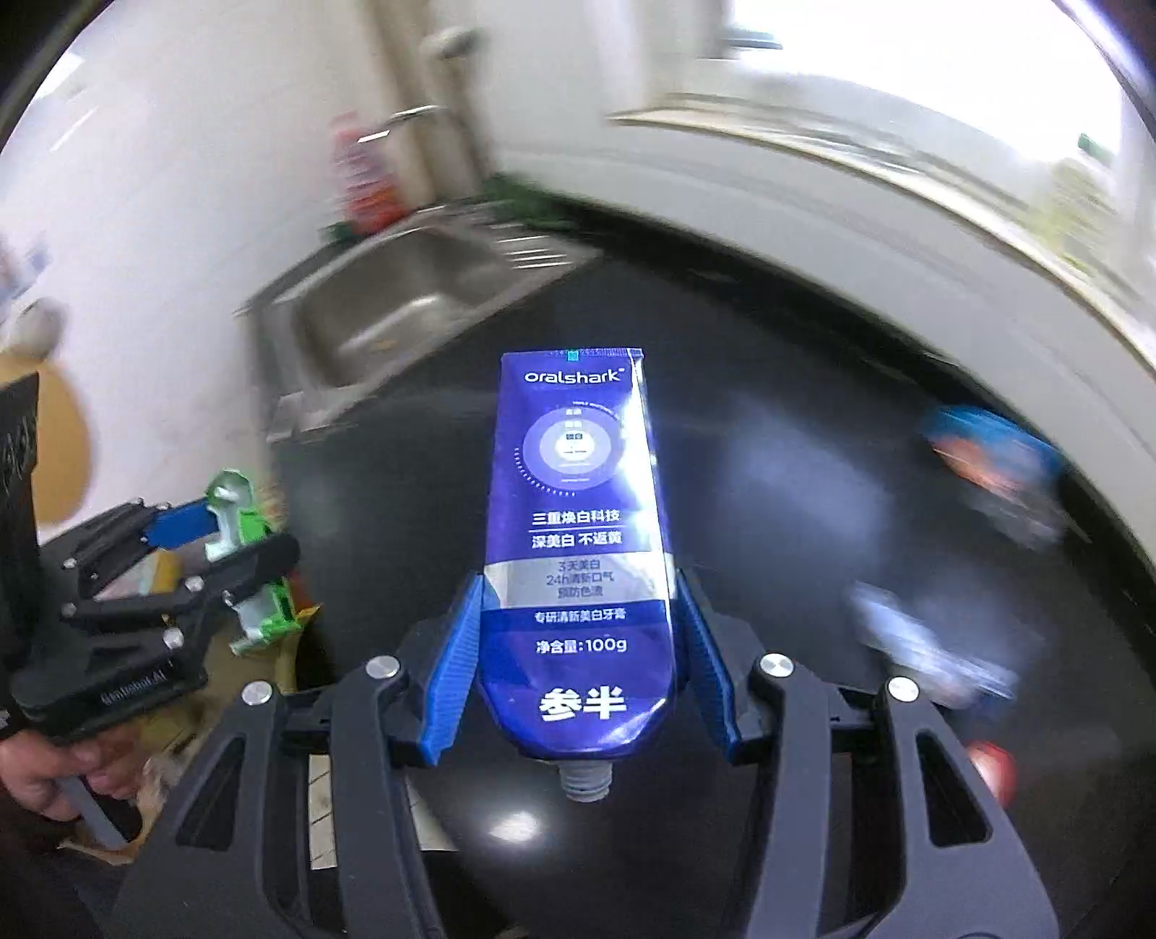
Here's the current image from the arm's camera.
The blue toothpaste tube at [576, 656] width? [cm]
4.9cm
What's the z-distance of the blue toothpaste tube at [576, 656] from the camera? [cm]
9.8cm
